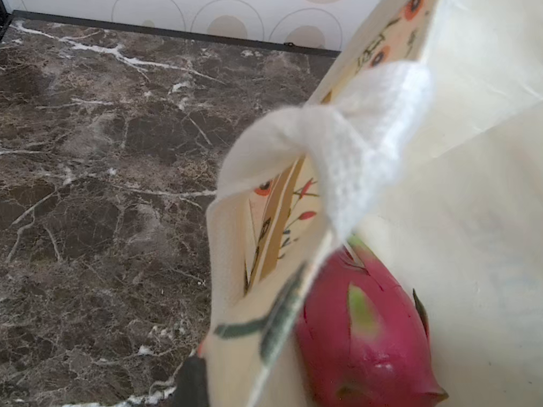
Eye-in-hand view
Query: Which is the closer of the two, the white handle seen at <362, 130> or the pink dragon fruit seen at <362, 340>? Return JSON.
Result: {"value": "white handle"}
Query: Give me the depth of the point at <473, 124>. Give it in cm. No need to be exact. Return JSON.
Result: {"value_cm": 21}
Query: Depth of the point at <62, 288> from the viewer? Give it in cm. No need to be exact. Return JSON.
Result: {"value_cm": 29}
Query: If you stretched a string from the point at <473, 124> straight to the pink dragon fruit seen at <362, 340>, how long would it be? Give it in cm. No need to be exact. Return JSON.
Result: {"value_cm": 13}
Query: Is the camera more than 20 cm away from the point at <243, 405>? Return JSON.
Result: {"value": false}
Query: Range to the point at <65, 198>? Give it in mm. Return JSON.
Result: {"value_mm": 321}
